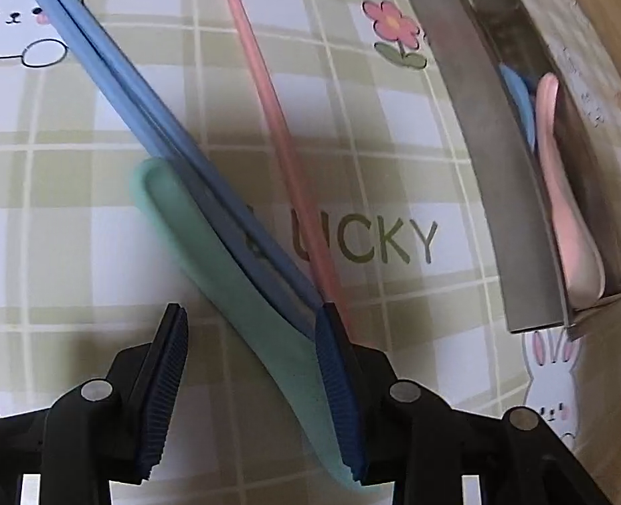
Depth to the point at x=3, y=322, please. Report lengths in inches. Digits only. 4.1
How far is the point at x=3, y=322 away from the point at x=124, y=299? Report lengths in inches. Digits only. 1.7
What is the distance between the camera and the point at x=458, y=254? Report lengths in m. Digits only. 0.190
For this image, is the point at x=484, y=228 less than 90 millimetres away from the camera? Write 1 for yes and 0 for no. 0
